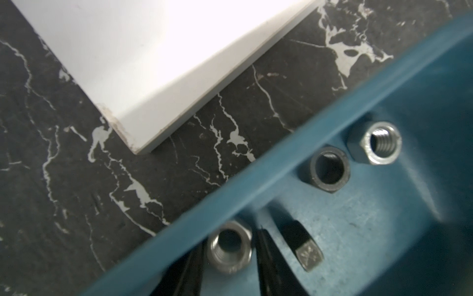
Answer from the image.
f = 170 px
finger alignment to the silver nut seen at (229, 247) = left by 0.1 cm / down by 0.8 cm
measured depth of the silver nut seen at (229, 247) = 9.8 cm
